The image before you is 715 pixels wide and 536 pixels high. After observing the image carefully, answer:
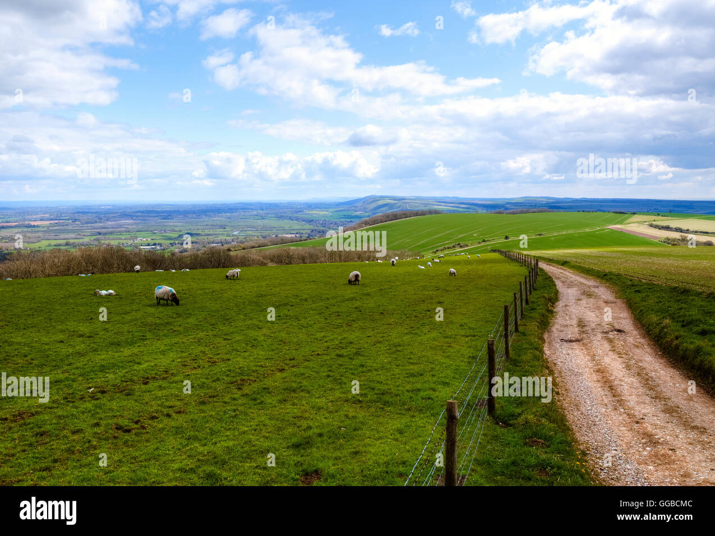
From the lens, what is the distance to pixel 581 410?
42.8 feet

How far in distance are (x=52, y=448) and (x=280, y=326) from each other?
1499 centimetres

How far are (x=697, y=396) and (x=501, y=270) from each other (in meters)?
37.8

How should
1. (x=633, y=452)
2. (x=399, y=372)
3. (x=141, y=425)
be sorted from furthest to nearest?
(x=399, y=372), (x=141, y=425), (x=633, y=452)

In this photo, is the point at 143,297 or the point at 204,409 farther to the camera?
the point at 143,297

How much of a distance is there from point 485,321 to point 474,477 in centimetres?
1692

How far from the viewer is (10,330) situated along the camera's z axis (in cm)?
2375

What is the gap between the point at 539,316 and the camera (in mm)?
25618

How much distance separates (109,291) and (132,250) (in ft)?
151

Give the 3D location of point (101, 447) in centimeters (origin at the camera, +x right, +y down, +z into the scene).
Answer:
(-720, 506, 1118)

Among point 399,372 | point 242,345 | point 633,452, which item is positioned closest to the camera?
point 633,452

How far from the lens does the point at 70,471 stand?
9.92 meters

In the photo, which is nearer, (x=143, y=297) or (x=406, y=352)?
(x=406, y=352)

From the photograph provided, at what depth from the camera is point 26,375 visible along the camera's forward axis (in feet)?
54.9

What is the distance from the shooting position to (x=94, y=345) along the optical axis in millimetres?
20950

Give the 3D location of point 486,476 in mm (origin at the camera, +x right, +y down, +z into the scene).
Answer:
(3057, 4954, 9462)

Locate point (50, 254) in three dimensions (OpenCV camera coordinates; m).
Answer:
(-47.08, -2.00, 61.05)

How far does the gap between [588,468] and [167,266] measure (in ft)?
239

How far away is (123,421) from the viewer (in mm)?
12761

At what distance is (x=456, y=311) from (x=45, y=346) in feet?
81.1

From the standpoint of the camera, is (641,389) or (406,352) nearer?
(641,389)

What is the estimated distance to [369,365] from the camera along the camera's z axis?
18047 mm

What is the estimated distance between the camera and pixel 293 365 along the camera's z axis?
1829 cm
